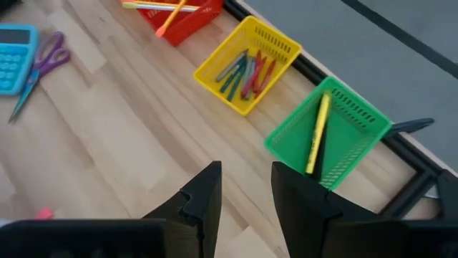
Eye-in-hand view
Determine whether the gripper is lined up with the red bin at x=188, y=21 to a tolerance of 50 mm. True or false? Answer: false
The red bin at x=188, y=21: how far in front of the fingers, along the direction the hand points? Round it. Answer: 38 cm
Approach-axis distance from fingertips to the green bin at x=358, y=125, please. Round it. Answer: 26 cm
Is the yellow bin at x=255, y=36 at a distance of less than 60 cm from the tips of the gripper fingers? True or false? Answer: true
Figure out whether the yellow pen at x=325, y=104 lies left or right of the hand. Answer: right
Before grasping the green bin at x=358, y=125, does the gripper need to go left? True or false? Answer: false
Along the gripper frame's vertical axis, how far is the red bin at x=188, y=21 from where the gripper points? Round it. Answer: up by 9 cm
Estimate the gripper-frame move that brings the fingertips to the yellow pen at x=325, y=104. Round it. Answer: right by 15 cm, down by 4 cm, forward by 26 cm
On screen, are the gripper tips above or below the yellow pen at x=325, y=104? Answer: below
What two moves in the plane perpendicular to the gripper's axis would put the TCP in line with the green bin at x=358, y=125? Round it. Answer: right by 20 cm, down by 7 cm
